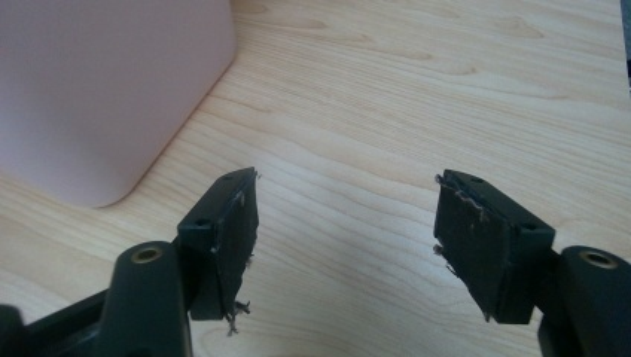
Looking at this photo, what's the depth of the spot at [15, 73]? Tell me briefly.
10.6 cm, roughly.

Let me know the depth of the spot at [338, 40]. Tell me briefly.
Close to 24.4 cm.

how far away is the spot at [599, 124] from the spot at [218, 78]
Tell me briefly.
approx 25.9 cm

